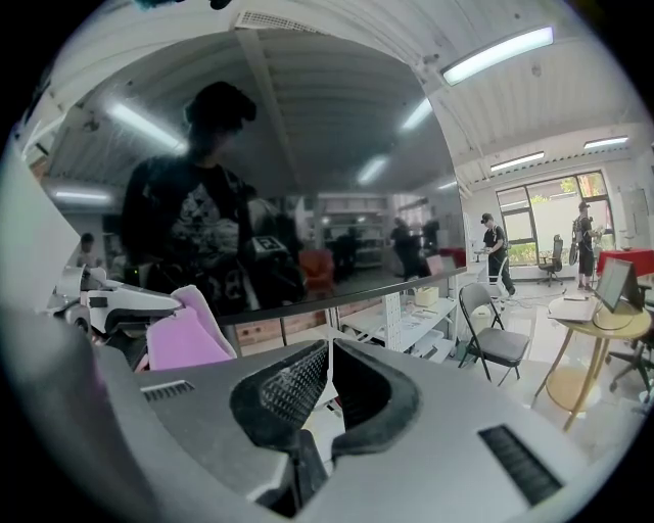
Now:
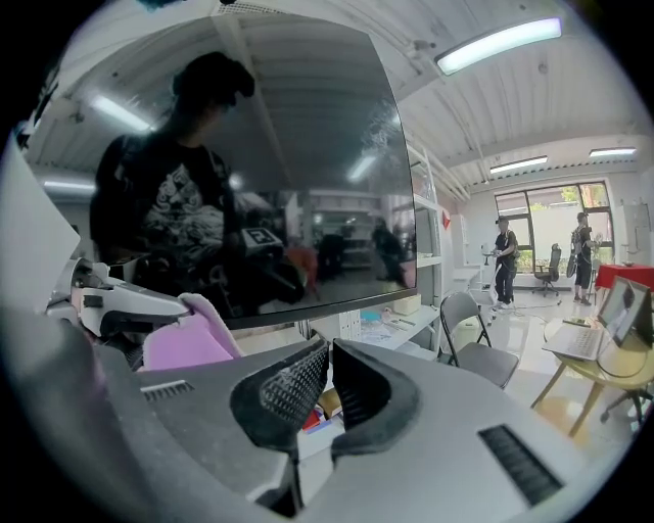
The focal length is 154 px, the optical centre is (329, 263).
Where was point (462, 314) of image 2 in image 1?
[478, 302]
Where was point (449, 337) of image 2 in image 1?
[469, 322]
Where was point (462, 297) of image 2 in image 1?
[476, 288]
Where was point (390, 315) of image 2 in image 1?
[414, 306]
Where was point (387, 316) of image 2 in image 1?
[411, 307]
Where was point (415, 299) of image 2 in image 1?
[434, 292]
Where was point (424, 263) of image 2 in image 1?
hidden
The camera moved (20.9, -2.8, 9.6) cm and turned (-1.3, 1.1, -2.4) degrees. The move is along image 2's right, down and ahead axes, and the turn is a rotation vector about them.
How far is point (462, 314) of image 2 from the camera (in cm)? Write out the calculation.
Match in image 1: (478, 302)
Lens distortion: too large to triangulate
Depth by eye ≈ 86.0 cm
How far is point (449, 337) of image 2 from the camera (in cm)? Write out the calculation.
Match in image 1: (469, 322)
Lens distortion: too large to triangulate
Depth by eye ≈ 74.8 cm
